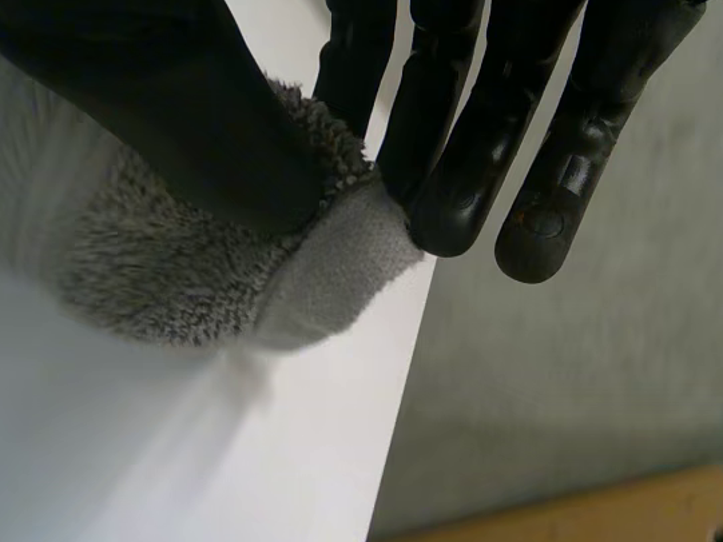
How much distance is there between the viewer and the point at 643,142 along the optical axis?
1.955 feet

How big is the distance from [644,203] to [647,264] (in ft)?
0.285

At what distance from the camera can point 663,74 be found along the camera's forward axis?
0.556 m

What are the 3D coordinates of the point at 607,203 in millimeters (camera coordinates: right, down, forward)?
(303, -83, 641)

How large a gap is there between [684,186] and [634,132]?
0.302ft

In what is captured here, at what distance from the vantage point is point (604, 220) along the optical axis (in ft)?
2.140

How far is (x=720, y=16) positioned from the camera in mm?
520

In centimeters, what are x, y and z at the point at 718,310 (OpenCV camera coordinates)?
(46.5, 5.1, 67.4)

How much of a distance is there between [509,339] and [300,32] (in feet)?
1.654

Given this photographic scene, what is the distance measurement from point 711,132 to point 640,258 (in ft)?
0.551

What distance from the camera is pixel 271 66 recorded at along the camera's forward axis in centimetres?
43.8

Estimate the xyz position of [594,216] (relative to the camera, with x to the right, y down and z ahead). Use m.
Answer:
(0.291, -0.068, 0.652)

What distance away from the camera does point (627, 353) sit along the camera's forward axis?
73.4cm

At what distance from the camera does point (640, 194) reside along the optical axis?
62.5 cm

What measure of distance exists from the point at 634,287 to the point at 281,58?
20.83 inches

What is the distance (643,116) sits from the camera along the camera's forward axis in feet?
1.912

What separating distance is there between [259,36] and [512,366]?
58.1cm

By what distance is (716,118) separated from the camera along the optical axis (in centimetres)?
56.6
